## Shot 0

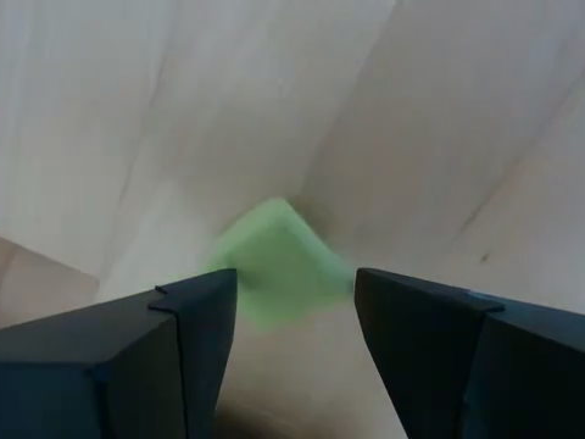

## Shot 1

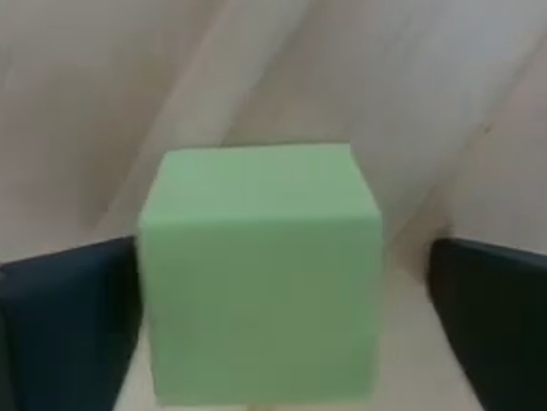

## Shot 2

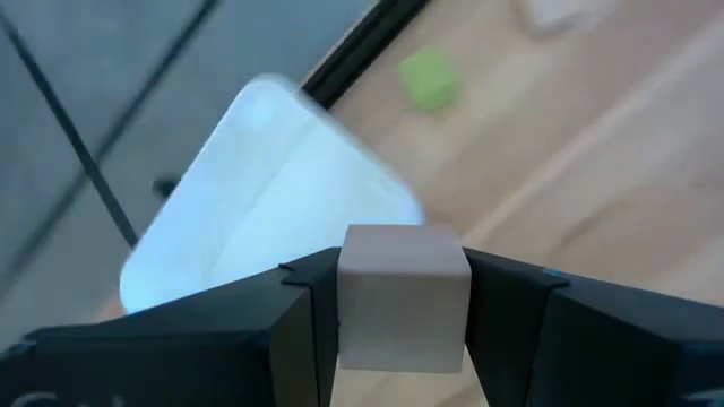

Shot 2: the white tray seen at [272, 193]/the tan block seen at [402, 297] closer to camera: the tan block
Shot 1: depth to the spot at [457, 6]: 9.2 cm
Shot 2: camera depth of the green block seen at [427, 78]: 24.3 cm
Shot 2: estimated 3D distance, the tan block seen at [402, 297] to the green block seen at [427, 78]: 18.8 cm
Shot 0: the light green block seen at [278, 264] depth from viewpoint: 11.4 cm
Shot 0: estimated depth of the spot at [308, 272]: 11.5 cm
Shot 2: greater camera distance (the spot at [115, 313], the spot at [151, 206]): the spot at [151, 206]
